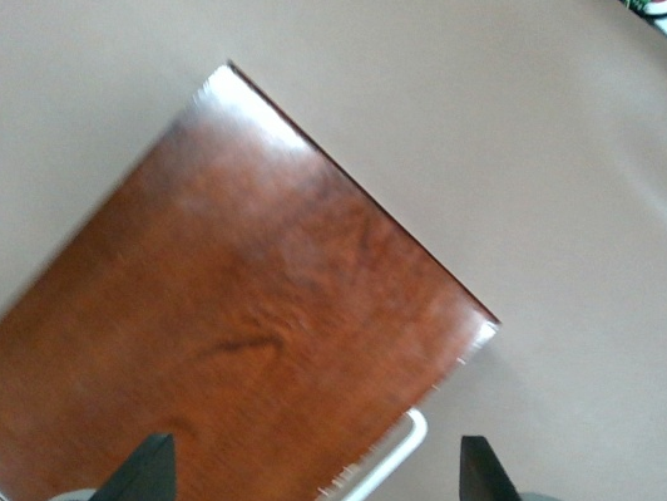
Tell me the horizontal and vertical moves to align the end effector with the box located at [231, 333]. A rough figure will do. left 7 cm, up 1 cm
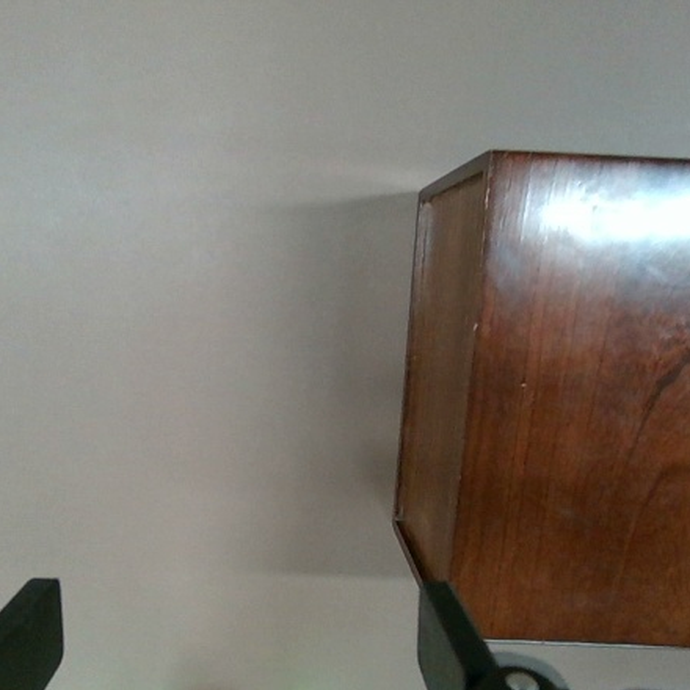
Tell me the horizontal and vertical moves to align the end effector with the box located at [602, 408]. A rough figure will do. right 23 cm, up 2 cm
